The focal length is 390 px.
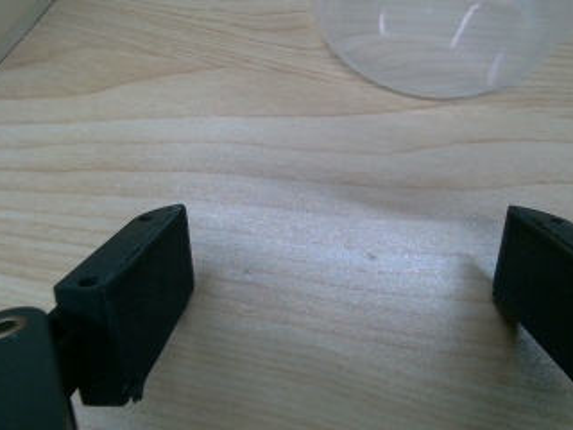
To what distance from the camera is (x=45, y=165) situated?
0.124 m

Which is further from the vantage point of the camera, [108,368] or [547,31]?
[547,31]

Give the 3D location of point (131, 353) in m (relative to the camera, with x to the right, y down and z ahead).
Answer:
(-0.026, 0.023, 0.067)

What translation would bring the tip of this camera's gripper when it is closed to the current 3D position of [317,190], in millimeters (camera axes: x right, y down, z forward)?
(-7, -14, 3)

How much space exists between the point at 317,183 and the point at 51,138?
86 mm

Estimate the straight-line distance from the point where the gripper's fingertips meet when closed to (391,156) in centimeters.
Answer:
3.0

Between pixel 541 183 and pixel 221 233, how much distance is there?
0.096 metres

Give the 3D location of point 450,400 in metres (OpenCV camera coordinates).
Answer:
(0.038, 0.043, 0.087)

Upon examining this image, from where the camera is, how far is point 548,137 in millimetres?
120

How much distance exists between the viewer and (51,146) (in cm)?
12.7

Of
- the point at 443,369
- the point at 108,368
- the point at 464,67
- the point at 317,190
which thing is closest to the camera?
the point at 108,368

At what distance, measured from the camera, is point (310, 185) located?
115 millimetres

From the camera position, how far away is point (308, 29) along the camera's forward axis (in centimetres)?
14.7

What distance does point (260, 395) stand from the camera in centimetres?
9.0

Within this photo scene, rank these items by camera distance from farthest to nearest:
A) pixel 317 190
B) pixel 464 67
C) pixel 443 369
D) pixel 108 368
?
pixel 464 67 > pixel 317 190 > pixel 443 369 > pixel 108 368

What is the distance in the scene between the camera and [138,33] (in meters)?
0.150

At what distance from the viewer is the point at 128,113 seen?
132 mm

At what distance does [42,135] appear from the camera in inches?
5.08

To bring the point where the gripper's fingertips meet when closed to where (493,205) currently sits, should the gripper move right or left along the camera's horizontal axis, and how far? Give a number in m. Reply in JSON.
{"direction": "right", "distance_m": 0.044}

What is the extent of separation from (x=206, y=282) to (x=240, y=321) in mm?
14

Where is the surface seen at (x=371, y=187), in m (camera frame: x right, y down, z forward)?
(0.025, -0.008, 0.114)

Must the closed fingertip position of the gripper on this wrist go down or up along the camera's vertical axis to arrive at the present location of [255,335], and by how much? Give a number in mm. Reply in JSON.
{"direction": "down", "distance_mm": 23}

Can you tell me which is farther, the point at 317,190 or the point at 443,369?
the point at 317,190

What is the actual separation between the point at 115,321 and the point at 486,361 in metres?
0.082

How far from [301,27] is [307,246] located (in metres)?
0.090

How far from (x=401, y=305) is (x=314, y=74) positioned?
8.4 centimetres

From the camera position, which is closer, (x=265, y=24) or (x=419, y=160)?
(x=419, y=160)
